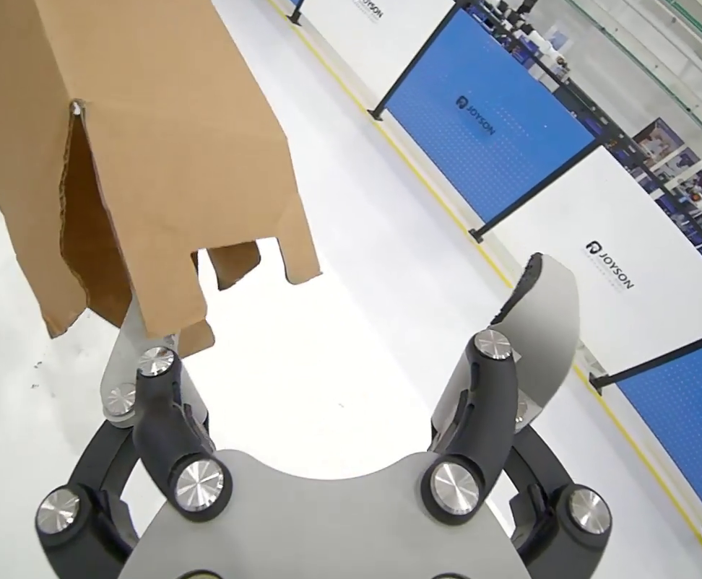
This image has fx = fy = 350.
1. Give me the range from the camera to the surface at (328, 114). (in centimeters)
Roughly 246.7 cm
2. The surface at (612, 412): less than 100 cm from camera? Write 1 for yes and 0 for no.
0
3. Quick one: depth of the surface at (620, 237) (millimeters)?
Roughly 2350 mm
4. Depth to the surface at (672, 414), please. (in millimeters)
Roughly 2487 mm
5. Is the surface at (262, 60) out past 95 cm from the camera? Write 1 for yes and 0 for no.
1
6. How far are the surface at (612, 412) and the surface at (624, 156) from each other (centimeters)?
Roughly 180.4 cm
